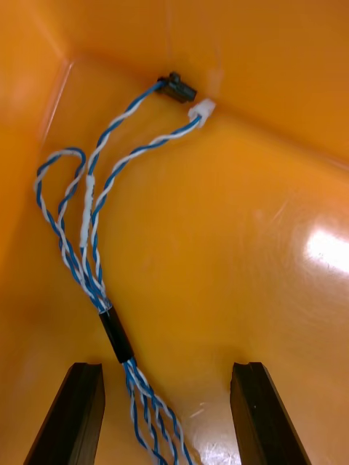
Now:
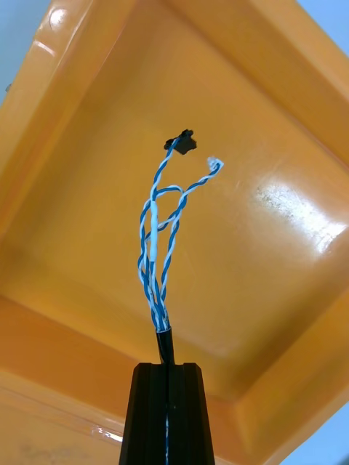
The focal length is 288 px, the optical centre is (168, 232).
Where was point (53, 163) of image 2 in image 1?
out of view
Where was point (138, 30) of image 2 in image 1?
[75, 133]
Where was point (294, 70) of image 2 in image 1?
out of view
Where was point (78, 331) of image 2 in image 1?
out of view
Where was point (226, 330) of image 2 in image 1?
out of view
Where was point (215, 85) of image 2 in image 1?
[259, 194]
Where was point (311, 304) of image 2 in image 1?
out of view
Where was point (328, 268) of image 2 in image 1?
out of view
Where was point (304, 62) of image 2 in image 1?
out of view
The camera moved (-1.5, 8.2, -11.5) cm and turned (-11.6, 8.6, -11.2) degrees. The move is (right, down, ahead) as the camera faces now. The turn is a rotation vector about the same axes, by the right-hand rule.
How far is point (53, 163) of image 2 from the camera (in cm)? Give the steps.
Same point in image 1: out of view, so can't triangulate
Depth by eye ≈ 22.0 cm
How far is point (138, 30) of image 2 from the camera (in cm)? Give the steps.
Same point in image 1: (75, 133)
Lens distortion: small
Corrected for the turn = (75, 133) rotated by (11.6, -8.6, 11.2) degrees = (43, 29)
Shift in x = 43 − 138 = -95 px
Pixels from centre = 43 − 168 = -125 px
Depth = (focal length × move right − pixels from centre × move ahead) ÷ shift = (288 × (-1.5) − (-125) × (-11.5)) ÷ (-95) = (-432 − 1437.5) ÷ (-95) = -1869.5 ÷ (-95) = 19.7 cm
